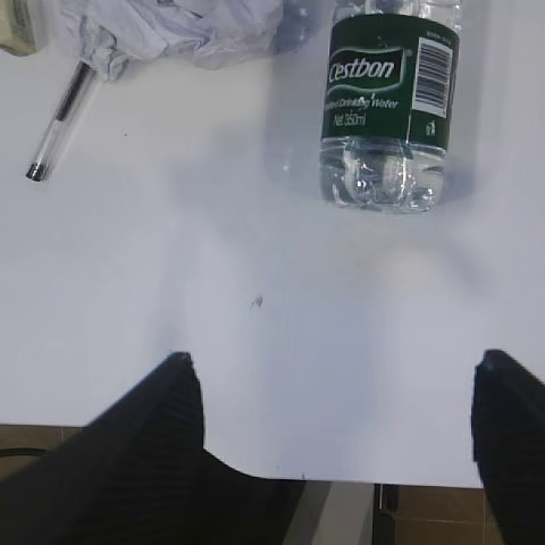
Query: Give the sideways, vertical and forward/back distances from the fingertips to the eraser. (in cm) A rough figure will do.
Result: It's 17 cm to the left, 6 cm up and 24 cm forward.
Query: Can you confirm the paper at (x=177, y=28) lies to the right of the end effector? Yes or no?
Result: No
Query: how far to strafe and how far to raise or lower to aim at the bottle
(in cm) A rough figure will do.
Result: I'd say 3 cm to the right and 3 cm up.
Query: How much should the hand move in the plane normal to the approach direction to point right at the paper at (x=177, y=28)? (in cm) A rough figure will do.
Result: The sideways and vertical offset from the gripper's axis to the paper at (x=177, y=28) is 7 cm to the left and 6 cm up.
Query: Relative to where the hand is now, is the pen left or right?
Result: For the pen, it's left.
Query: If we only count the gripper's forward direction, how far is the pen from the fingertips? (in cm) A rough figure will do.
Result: 23 cm ahead.
